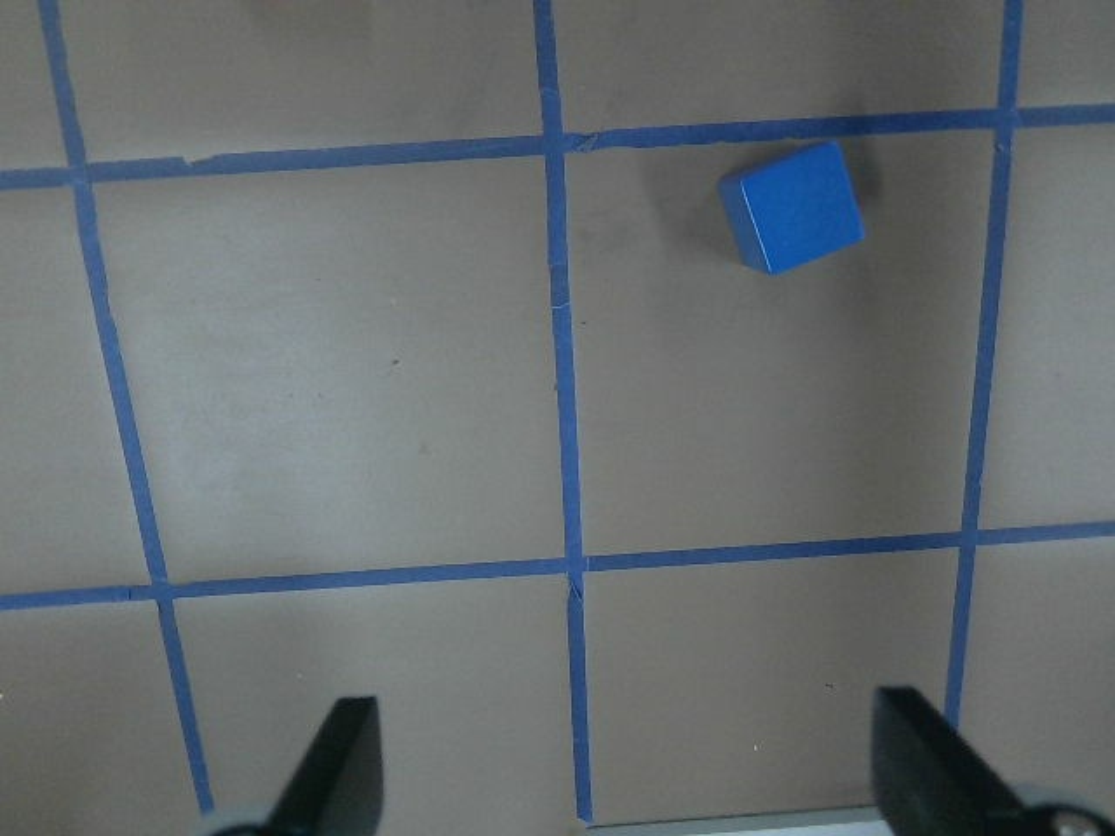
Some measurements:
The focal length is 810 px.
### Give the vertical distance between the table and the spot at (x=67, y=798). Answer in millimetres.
0 mm

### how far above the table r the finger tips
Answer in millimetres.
305 mm

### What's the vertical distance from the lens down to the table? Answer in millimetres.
442 mm

